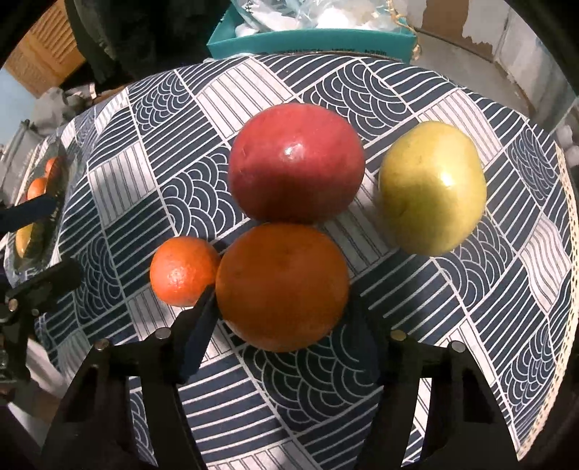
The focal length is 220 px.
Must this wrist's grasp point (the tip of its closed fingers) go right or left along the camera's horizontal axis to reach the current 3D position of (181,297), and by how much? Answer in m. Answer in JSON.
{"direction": "left", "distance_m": 0.055}

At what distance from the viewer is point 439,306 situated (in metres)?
0.114

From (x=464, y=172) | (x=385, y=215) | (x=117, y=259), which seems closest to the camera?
(x=464, y=172)

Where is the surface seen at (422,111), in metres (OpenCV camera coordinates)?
(0.120, -0.103, 0.139)

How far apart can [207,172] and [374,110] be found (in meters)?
0.147

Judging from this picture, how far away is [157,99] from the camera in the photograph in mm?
195

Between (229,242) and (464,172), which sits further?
(229,242)

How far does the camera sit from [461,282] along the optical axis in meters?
0.113

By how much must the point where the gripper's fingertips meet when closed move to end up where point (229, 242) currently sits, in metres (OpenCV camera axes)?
(-0.036, -0.030, 0.024)

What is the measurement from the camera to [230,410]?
112mm

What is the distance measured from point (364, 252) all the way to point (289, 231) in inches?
2.46

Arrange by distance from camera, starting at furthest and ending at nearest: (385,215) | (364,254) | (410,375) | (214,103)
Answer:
(214,103) → (364,254) → (385,215) → (410,375)

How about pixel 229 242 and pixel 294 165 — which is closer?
pixel 294 165

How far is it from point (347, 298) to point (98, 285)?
0.683ft

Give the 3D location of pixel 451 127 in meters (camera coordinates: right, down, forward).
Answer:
(0.093, -0.058, 0.085)

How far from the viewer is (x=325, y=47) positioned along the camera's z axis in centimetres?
25.5

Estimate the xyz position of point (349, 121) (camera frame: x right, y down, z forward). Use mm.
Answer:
(55, -90, 156)

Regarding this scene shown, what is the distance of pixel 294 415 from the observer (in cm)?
10.8

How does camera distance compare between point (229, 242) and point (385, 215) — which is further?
point (229, 242)

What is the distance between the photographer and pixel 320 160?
0.091 meters

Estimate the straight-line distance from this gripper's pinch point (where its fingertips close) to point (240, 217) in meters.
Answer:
0.063

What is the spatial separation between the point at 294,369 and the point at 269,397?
0.026 m

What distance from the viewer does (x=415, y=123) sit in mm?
142

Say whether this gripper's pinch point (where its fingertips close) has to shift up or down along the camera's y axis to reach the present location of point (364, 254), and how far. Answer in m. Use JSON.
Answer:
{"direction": "up", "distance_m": 0.023}

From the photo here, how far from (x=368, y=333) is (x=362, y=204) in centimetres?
9.2

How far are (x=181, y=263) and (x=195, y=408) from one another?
10.6 cm

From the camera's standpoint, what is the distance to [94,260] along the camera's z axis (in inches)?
6.24
